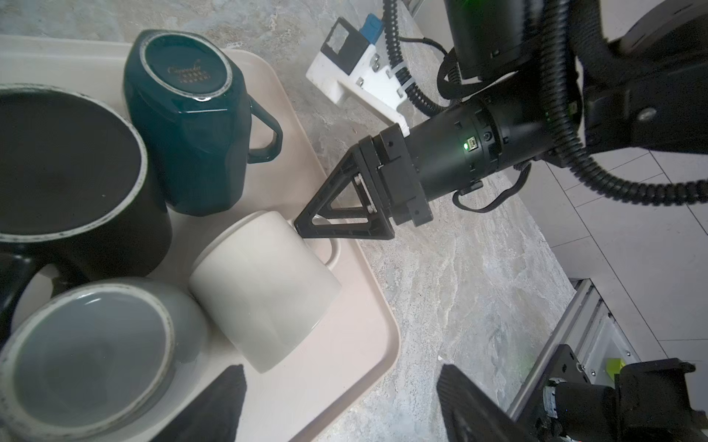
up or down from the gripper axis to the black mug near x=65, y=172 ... up
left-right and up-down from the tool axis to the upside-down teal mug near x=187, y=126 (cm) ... left by 9 / up by 7
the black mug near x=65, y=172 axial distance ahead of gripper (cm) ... 5
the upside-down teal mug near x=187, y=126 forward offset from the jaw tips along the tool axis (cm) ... 9
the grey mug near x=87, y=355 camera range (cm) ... 9
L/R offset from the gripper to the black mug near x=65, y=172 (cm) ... left by 13
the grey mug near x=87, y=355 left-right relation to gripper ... left
